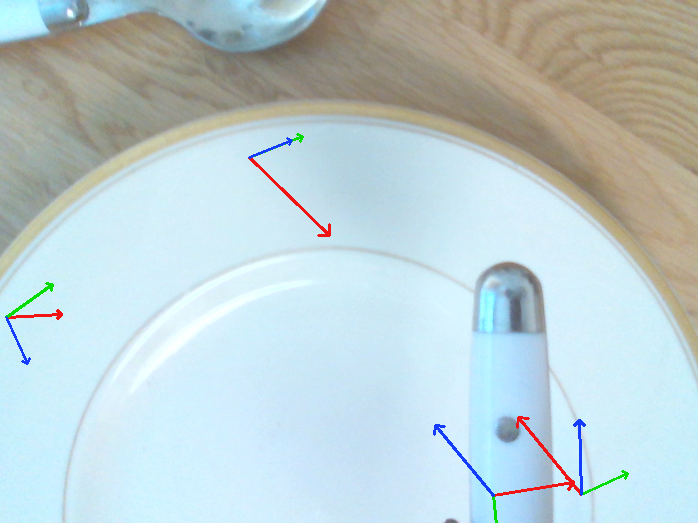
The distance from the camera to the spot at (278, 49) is 22.9 centimetres.
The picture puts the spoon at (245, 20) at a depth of 21.6 centimetres.
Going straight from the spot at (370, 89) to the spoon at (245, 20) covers 4.7 centimetres.
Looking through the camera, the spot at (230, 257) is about 21.2 centimetres away.
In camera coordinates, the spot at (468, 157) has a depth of 20.4 centimetres.
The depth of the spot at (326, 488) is 21.4 centimetres.
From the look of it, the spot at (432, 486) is 21.5 centimetres from the camera.
